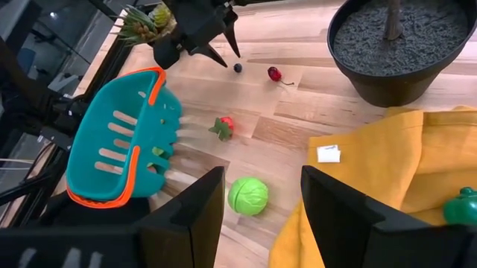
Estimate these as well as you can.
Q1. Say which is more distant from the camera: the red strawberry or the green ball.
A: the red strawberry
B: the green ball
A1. A

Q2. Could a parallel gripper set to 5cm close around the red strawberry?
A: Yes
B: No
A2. A

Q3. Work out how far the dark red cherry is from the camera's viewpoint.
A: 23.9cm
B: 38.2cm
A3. B

